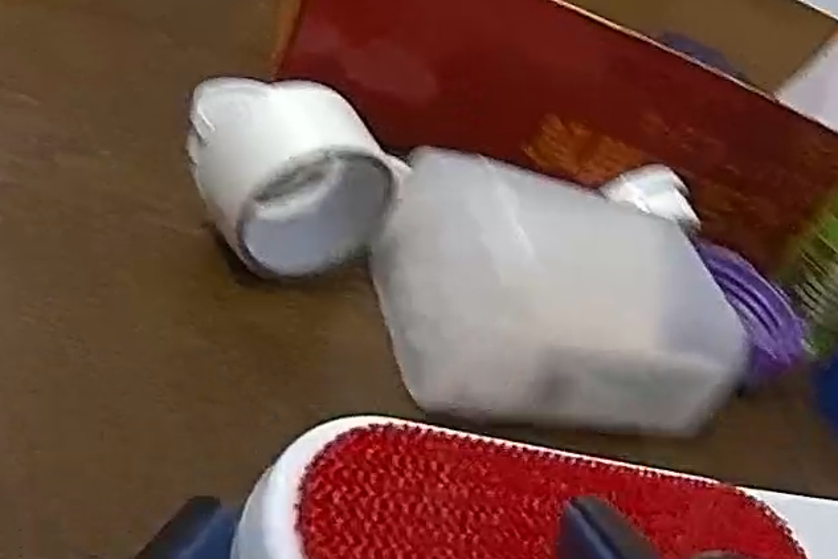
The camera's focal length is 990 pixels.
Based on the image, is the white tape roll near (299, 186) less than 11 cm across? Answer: yes
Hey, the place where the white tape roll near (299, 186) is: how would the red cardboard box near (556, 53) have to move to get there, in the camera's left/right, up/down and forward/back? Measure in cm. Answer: left by 7.5, down by 4.8, back by 5.7
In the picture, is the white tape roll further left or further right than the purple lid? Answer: left
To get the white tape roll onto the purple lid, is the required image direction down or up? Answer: down
